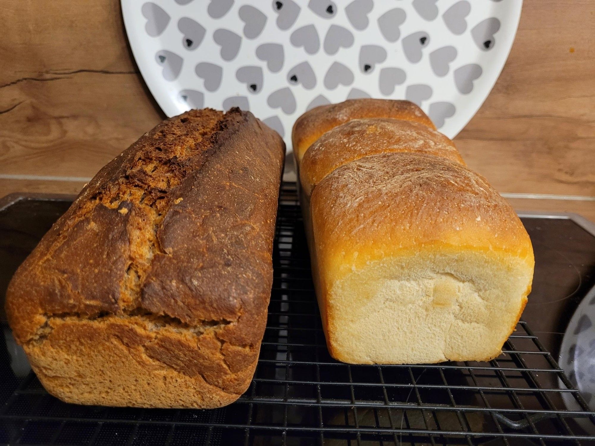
Can you estimate how wide the pale white bread loaf at pixel [416, 261] actually is? Measure in m. No need to be exact. Answer in a sentence.

My estimate is 0.13 metres.

How much is the width of the dark brown bread loaf at pixel [159, 270]? Measure in m. No need to be exact. Tell me briefly.

Close to 0.12 metres.

Based on this photo, what's the distance between the dark brown bread loaf at pixel [159, 270] and the pale white bread loaf at pixel [416, 261]? Measure in m. No need to be exact. Tell me briefly.

Estimated: 0.14 metres.

